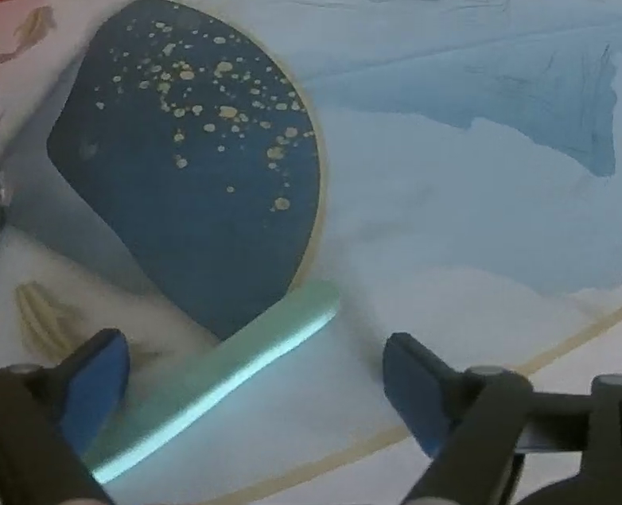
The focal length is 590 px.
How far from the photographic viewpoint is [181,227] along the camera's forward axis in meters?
0.191

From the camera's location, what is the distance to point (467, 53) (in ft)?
0.861

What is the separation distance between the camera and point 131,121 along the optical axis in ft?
0.711

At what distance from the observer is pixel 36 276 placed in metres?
0.174

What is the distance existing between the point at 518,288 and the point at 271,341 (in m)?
0.085

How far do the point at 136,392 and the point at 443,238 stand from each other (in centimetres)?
11.1

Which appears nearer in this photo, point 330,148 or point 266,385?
point 266,385

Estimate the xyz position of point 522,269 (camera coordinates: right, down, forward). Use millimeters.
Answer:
(73, 6, 194)

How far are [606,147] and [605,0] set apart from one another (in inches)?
6.00

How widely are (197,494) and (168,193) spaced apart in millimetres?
102

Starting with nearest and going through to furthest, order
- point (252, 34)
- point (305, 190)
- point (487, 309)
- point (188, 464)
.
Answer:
point (188, 464)
point (487, 309)
point (305, 190)
point (252, 34)

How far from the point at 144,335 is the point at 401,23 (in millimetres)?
195

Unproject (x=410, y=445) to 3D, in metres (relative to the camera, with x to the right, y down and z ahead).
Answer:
(0.028, 0.053, 0.157)

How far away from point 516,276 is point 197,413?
0.370ft

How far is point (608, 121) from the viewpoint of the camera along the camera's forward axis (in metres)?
0.246

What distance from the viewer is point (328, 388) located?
16.4cm

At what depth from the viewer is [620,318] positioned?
0.611ft

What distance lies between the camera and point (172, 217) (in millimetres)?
193

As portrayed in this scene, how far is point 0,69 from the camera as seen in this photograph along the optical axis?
9.03 inches

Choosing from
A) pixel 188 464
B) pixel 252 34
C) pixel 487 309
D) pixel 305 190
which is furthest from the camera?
pixel 252 34

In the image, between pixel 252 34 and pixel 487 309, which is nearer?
pixel 487 309

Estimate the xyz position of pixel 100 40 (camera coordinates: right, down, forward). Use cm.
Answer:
(-9.5, -9.6, 24.5)

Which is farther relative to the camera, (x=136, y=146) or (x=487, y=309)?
(x=136, y=146)
